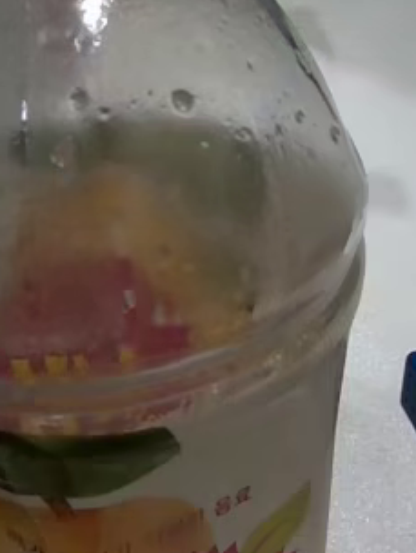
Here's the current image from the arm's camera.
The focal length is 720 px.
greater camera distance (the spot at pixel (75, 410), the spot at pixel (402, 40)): the spot at pixel (402, 40)
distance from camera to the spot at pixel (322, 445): 9.1 cm
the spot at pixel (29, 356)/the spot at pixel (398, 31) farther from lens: the spot at pixel (398, 31)
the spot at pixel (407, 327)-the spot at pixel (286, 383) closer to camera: the spot at pixel (286, 383)
